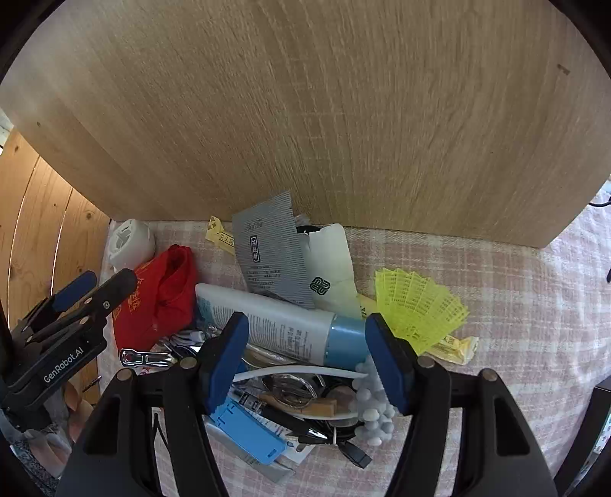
farther from camera (the surface at x=254, y=91 vs the surface at x=137, y=145) = The surface at x=137, y=145.
farther from viewpoint the surface at x=183, y=364 vs the surface at x=162, y=218 = The surface at x=162, y=218.
the surface at x=383, y=101 depth (from camera) = 2.8 inches.
camera-to-surface at x=333, y=167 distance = 4.6 inches.
the surface at x=383, y=331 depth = 3.7 inches.
